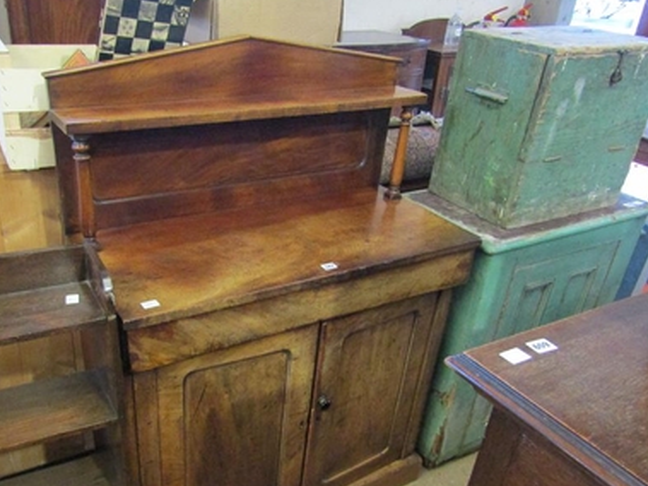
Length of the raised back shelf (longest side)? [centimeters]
95
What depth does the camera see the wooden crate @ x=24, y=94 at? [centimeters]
211
